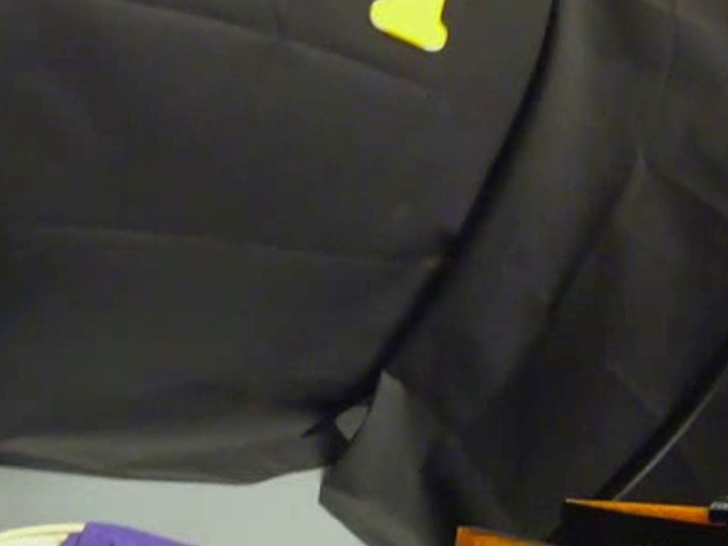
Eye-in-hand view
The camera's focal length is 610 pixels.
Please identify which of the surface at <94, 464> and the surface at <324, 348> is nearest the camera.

The surface at <94, 464> is closest.

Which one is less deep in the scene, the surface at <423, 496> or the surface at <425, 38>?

Looks like the surface at <425, 38>.

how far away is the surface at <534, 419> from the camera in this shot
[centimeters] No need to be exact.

It's roughly 107 centimeters from the lens.

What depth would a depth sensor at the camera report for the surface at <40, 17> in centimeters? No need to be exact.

Looks like 53 centimeters.

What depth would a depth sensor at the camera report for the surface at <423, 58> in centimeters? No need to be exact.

Around 86 centimeters.

